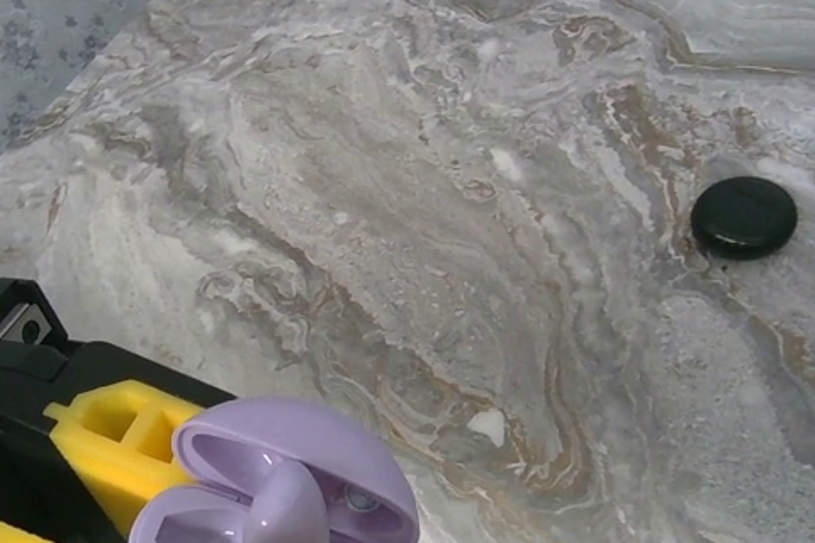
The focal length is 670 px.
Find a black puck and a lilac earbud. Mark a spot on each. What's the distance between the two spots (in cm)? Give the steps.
Black puck: at (746, 214), depth ≈ 34.6 cm
Lilac earbud: at (284, 528), depth ≈ 10.8 cm
Gap across the image ≈ 24.8 cm
Depth gap = 34.6 - 10.8 = 23.8 cm
Distance = √(gap across the image² + depth gap²) = √(24.8² + 23.8²) = 34.4 cm
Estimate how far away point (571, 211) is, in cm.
40.3
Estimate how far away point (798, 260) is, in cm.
34.6
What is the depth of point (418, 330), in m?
0.40
